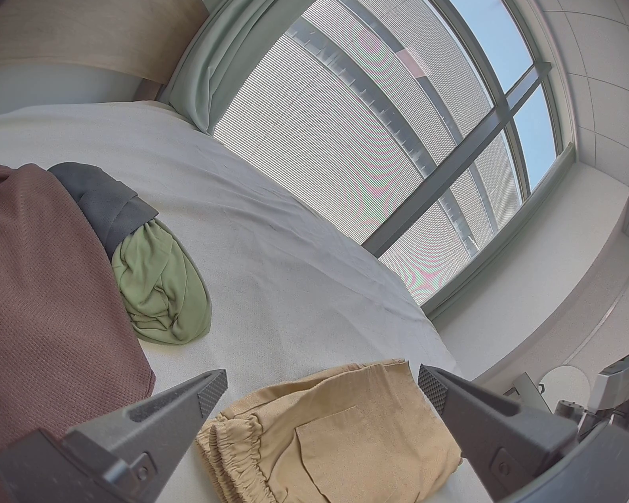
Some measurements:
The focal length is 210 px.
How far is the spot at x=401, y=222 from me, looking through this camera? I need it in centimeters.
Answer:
139.5cm or so.
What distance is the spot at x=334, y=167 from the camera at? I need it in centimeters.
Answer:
Somewhere near 119.3cm.
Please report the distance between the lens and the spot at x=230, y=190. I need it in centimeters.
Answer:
That's 52.0cm.
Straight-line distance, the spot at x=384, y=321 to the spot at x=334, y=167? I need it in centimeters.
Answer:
Close to 94.6cm.
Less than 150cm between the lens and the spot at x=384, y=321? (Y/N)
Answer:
Y.
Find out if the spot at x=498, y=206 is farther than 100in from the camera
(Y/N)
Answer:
N.
